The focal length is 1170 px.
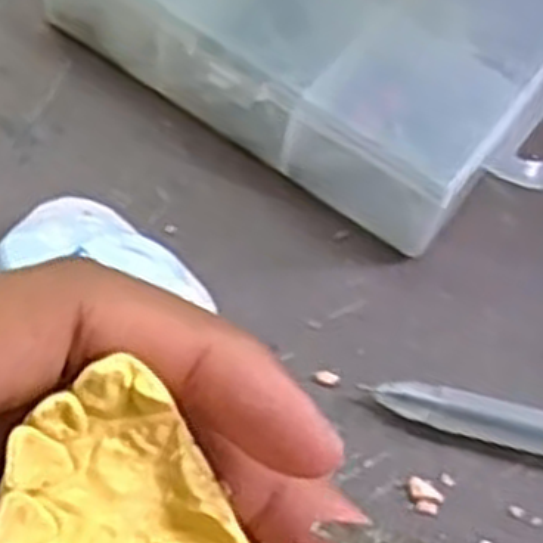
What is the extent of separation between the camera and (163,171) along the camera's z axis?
284mm

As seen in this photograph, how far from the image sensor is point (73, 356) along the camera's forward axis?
163 mm

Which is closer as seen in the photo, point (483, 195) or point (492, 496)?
point (492, 496)

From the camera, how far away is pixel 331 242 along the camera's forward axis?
0.28 meters

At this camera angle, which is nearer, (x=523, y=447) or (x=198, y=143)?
(x=523, y=447)

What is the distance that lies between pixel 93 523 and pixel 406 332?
12.1cm

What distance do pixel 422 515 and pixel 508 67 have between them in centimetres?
10.2

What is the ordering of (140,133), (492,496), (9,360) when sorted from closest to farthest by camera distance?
1. (9,360)
2. (492,496)
3. (140,133)

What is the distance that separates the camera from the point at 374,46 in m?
0.27

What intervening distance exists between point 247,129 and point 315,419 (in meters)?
0.12

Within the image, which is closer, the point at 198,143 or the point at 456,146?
the point at 456,146

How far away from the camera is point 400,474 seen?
10.02 inches

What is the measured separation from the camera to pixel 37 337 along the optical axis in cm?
16.1

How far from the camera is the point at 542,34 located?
0.900 feet

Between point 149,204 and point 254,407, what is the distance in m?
0.12

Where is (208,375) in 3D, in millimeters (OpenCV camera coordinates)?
(-9, 15, 167)

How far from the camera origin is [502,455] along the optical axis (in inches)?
10.21

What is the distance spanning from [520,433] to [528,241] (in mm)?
52

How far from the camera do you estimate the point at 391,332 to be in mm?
270

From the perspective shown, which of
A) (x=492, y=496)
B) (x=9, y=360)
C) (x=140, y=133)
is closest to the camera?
(x=9, y=360)

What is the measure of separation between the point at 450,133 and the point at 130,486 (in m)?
0.13

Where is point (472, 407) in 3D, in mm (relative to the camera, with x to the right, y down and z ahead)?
(43, 29, 255)

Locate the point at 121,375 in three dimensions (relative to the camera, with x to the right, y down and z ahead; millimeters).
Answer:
(-21, 14, 161)
